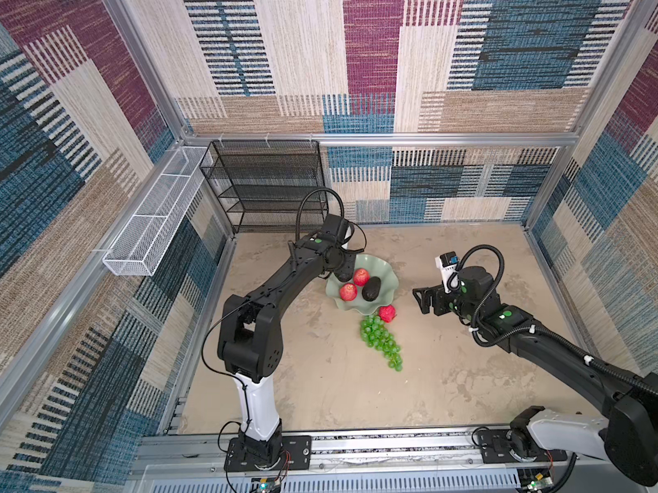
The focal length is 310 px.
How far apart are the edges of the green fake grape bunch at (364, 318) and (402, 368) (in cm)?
17.6
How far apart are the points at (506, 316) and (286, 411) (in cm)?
60.1
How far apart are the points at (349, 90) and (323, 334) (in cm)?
70.9
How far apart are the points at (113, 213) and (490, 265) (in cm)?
110.1
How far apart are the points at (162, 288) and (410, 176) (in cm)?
84.5
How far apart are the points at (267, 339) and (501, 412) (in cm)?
65.5
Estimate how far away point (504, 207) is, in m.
1.22
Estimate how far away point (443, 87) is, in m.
0.87
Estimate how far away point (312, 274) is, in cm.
64.7
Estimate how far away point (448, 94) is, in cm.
88.1
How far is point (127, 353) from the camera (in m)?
0.74
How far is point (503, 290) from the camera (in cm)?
103.7
